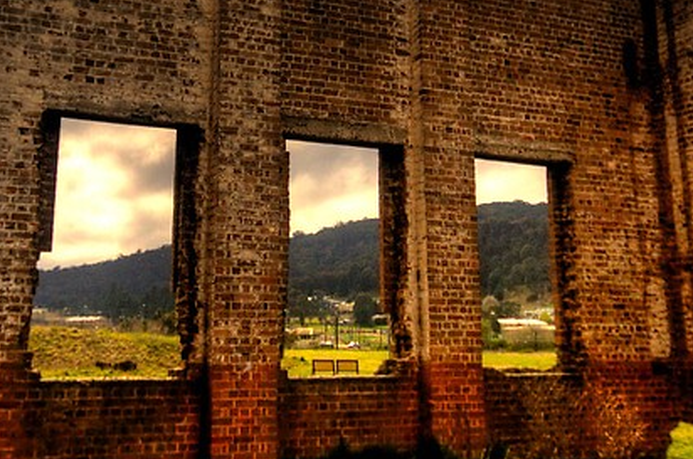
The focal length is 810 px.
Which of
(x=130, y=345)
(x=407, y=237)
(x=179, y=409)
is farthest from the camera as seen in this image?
(x=130, y=345)

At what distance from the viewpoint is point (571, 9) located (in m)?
10.4

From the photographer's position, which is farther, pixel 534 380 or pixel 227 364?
pixel 534 380

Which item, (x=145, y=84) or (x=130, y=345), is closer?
(x=145, y=84)

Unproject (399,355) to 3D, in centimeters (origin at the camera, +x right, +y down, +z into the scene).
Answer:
(54, 130, 905)

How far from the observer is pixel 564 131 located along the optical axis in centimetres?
1014

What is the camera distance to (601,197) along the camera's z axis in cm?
1030

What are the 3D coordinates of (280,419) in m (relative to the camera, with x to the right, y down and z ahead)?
(-0.66, 1.77, 8.11)

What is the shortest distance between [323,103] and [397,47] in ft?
3.95

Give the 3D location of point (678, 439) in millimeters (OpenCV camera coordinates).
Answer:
(5403, 3329, 14452)

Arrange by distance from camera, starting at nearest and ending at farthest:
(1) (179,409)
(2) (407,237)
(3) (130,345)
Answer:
(1) (179,409), (2) (407,237), (3) (130,345)

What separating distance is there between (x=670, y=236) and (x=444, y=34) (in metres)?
3.92

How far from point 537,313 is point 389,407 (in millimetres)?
58521

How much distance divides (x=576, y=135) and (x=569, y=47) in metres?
1.13

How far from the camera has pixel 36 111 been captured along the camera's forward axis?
283 inches

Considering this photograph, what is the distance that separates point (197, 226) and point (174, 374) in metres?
1.41

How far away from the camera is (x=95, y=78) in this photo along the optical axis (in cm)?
748

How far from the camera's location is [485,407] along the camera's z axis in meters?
9.23

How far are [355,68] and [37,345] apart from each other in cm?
1069

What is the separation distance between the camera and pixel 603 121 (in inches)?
412

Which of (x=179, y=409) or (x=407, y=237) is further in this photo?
(x=407, y=237)

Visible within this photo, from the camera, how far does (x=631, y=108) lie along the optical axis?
1070 centimetres

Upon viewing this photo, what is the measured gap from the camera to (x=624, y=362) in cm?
1021
